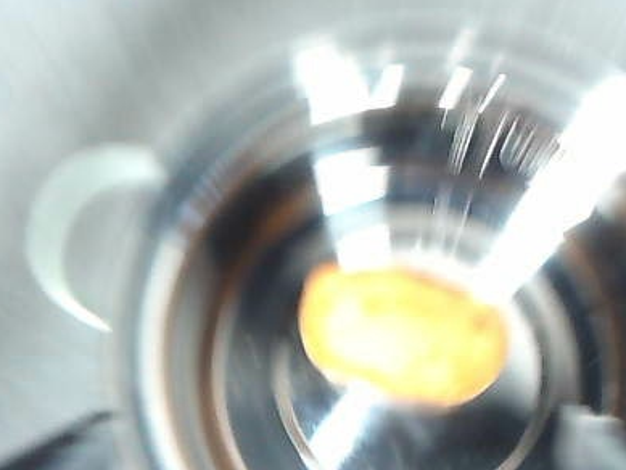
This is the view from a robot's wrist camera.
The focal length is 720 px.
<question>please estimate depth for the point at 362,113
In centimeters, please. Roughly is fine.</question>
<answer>About 36 centimeters.</answer>
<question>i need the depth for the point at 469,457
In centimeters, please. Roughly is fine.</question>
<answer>About 32 centimeters.</answer>
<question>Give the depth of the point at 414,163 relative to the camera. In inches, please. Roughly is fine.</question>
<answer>About 14 inches.</answer>
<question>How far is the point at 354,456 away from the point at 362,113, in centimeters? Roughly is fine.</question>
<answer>About 16 centimeters.</answer>
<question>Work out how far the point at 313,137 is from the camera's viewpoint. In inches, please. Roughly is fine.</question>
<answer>About 14 inches.</answer>
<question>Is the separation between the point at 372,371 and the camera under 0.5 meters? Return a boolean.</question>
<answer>True</answer>
